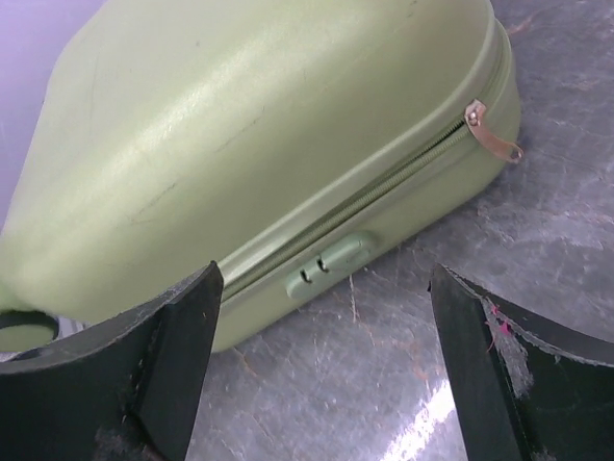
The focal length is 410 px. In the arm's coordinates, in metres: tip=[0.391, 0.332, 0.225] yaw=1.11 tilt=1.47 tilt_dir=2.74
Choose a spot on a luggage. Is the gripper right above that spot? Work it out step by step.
Luggage: pixel (272, 124)
Where the gripper would land: (466, 381)
Offset right in the picture ≈ -0.036 m
Offset up in the picture ≈ 0.102 m
Picture right, in the arm's axes = (cos(yaw), sin(yaw)) = (cos(1.11), sin(1.11)) = (0.445, 0.896)
Picture up, in the arm's axes = (-sin(yaw), cos(yaw)) = (-0.896, 0.445)
Move = offset right × picture right + offset up × picture up = -0.036 × (0.445, 0.896) + 0.102 × (-0.896, 0.445) = (-0.107, 0.013) m
Target = tip + move = (0.391, 0.332) + (-0.107, 0.013) = (0.284, 0.345) m
Distance to move = √((-0.107)² + 0.013²) = 0.108 m
Lined up (within 0.02 m)? 0.108 ≥ 0.02, so no
